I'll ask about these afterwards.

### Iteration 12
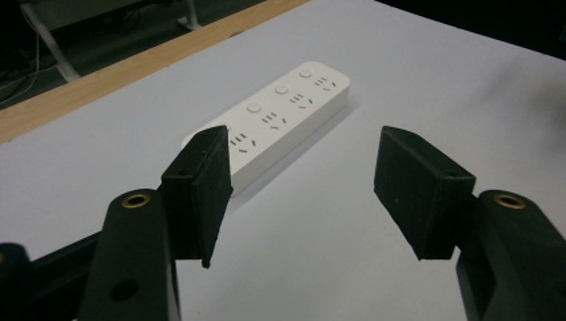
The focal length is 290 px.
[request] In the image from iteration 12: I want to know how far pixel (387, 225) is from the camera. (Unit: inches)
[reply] 10.0 inches

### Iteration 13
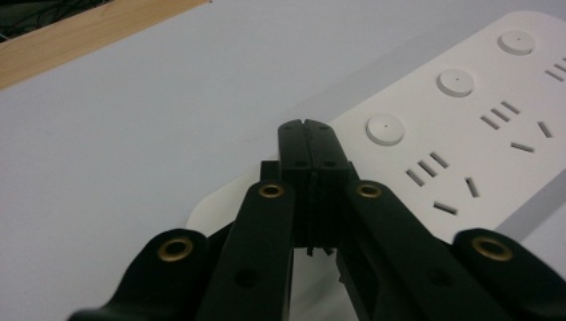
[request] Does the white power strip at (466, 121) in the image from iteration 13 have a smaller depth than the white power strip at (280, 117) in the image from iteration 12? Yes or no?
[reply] yes

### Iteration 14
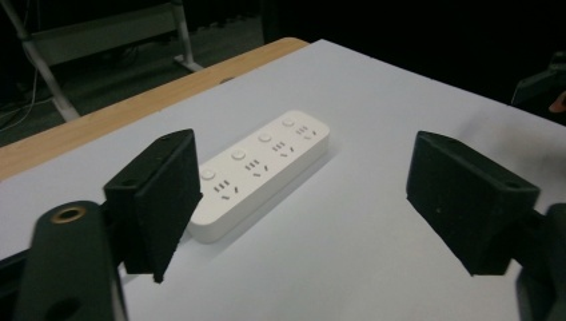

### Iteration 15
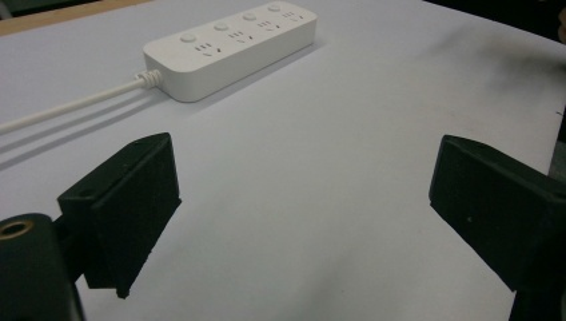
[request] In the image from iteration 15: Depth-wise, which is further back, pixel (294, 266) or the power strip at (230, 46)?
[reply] the power strip at (230, 46)
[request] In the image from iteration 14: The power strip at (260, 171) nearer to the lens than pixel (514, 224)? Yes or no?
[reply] no
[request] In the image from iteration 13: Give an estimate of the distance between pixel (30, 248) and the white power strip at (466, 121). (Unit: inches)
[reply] 8.2 inches
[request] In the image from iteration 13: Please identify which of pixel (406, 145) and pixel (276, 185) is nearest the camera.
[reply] pixel (276, 185)
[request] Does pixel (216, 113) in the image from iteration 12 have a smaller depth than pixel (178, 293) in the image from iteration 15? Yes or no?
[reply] no
